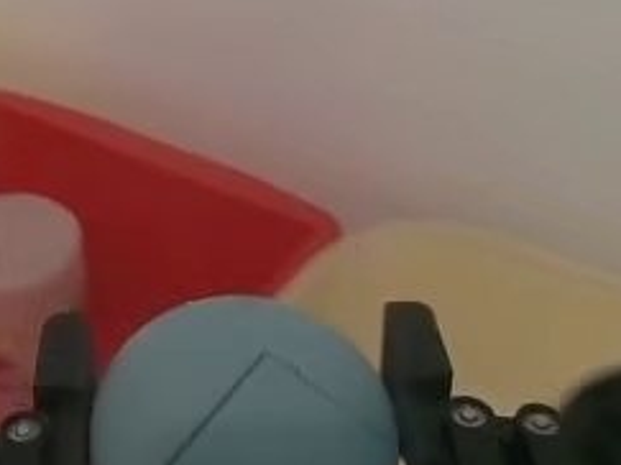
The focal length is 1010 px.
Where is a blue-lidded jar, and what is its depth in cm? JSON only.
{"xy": [238, 433], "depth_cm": 15.2}
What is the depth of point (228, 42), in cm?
44.8
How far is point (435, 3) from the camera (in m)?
0.386
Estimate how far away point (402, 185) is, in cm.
43.2
